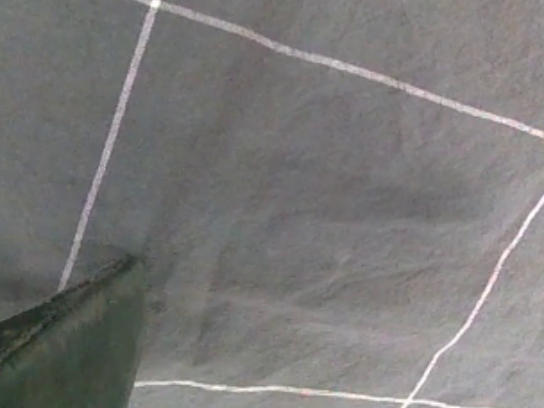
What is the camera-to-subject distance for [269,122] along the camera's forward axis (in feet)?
0.49

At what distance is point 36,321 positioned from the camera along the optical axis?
114 millimetres

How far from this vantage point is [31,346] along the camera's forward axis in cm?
10.5

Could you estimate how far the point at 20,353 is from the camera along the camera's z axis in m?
0.10

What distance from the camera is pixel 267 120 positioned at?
15.0 centimetres

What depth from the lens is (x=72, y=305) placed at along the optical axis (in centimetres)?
12.1

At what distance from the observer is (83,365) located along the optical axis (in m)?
0.12

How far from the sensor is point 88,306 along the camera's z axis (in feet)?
0.41

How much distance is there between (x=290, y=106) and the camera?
0.490ft
